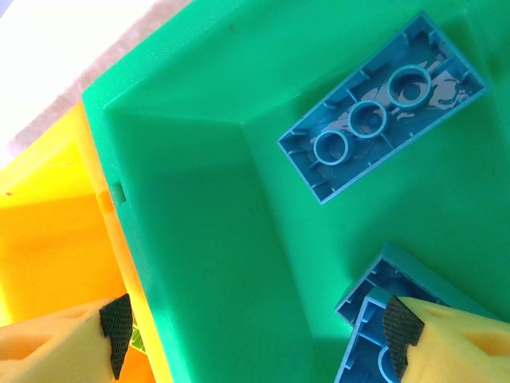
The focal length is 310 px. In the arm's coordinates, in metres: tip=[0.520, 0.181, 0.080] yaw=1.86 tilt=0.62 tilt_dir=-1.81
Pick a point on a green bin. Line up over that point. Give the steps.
Green bin: pixel (247, 265)
Where the gripper would land: (328, 251)
Error right in the picture: about -0.026 m
Error up in the picture: about -0.002 m
Picture right, in the arm's axes = (cos(yaw), sin(yaw)) = (cos(1.86), sin(1.86)) = (-0.285, 0.958)
Picture up, in the arm's axes = (-sin(yaw), cos(yaw)) = (-0.958, -0.285)
Move = error right * picture right + error up * picture up = -0.026 * (-0.285, 0.958) + (-0.002) * (-0.958, -0.285) = (0.009, -0.024) m
Goal = tip + move = (0.520, 0.181) + (0.009, -0.024) = (0.529, 0.157) m
Distance to move = sqrt(0.009^2 + (-0.024)^2) = 0.026 m
Lined up to begin with (within 0.02 m)? 0.026 >= 0.02, so no
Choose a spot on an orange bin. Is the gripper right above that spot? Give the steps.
Orange bin: pixel (66, 257)
Where the gripper would land: (328, 251)
Error right in the picture: about -0.153 m
Error up in the picture: about -0.019 m
Picture right, in the arm's axes = (cos(yaw), sin(yaw)) = (cos(1.86), sin(1.86)) = (-0.285, 0.958)
Picture up, in the arm's axes = (-sin(yaw), cos(yaw)) = (-0.958, -0.285)
Move = error right * picture right + error up * picture up = -0.153 * (-0.285, 0.958) + (-0.019) * (-0.958, -0.285) = (0.062, -0.141) m
Goal = tip + move = (0.520, 0.181) + (0.062, -0.141) = (0.582, 0.040) m
Distance to move = sqrt(0.062^2 + (-0.141)^2) = 0.154 m
Lined up (within 0.02 m)? 0.154 >= 0.02, so no
